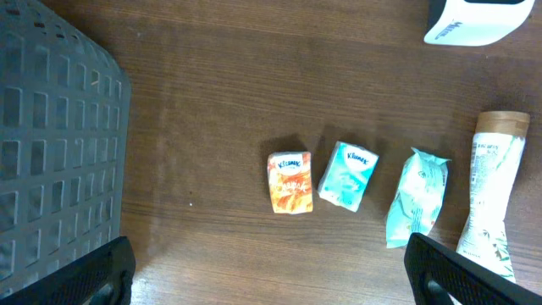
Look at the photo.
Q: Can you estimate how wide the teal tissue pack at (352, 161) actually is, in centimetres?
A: Maybe 5.3 centimetres.
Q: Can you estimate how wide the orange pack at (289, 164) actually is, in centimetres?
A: Maybe 5.2 centimetres.
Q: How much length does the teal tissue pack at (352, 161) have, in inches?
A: It's about 3.1 inches long.
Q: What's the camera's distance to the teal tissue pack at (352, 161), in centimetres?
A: 33.8 centimetres, roughly.
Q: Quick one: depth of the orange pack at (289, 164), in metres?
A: Roughly 0.345 metres from the viewpoint.
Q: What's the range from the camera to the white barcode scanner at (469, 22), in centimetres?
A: Approximately 30.1 centimetres.
